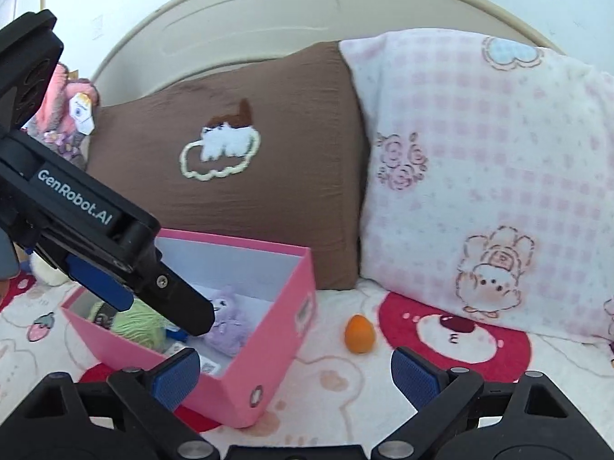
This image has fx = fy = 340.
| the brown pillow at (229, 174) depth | 47 cm |
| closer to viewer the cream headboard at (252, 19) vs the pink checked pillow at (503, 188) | the pink checked pillow |
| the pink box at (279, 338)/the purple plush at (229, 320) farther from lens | the purple plush |
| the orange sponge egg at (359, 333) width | 4 cm |
